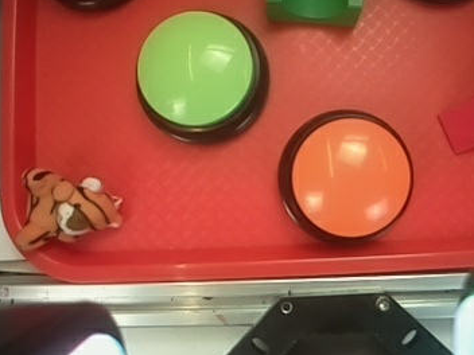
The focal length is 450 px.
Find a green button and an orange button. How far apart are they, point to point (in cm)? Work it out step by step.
Green button: pixel (199, 73), depth ~ 26.1 cm
Orange button: pixel (348, 175), depth ~ 25.6 cm
Difference in the image plane ~ 10.5 cm
Depth difference = 26.1 - 25.6 = 0.5 cm
Distance = sqrt(difference in the image plane**2 + depth difference**2) = sqrt(10.5**2 + 0.5**2) = 10.5 cm
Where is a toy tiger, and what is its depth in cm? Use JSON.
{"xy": [65, 207], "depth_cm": 26.4}
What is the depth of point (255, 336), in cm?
26.7
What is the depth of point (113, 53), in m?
0.293
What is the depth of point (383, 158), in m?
0.257
